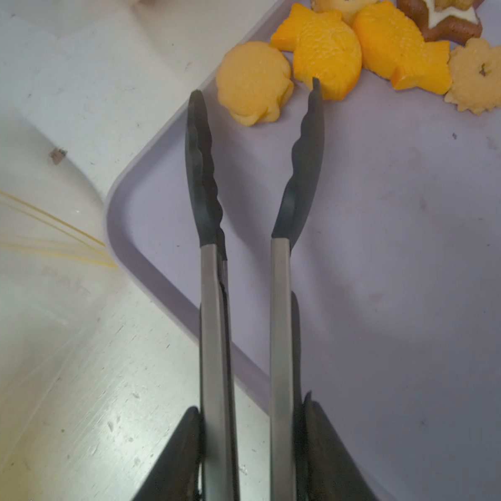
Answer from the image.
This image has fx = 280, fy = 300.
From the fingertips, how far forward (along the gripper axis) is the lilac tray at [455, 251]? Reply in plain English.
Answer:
7.5 cm in the pointing direction.
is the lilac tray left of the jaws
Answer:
no
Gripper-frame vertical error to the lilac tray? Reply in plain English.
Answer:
I'd say 2.2 cm up.
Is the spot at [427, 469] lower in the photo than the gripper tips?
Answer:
Yes.
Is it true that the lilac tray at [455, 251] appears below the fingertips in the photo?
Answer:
No.
